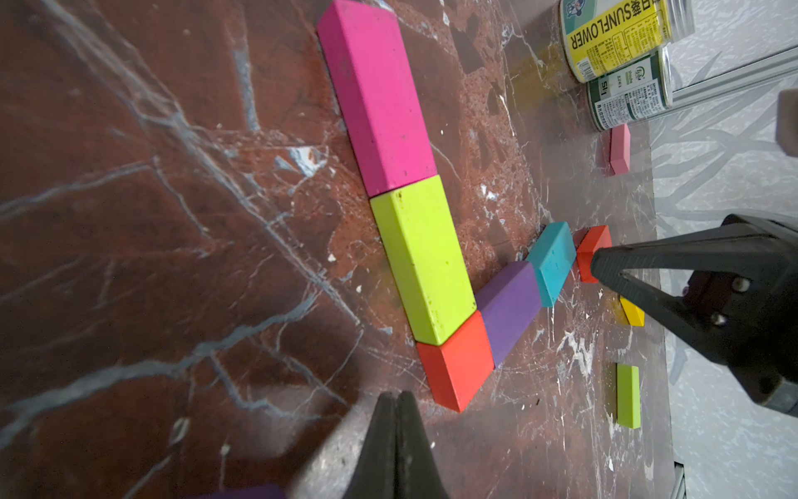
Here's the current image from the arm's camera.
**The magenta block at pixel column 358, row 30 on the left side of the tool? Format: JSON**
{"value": true}

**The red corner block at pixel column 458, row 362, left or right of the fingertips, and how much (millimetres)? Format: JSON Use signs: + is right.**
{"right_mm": 26}

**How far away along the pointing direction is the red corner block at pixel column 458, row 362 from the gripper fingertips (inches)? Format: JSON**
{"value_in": 0.9}

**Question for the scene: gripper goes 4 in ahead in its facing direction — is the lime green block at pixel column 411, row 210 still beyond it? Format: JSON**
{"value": false}

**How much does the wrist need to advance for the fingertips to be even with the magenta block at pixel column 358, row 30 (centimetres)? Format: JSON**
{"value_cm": 5.4}

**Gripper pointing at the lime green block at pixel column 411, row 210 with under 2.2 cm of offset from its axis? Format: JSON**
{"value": false}

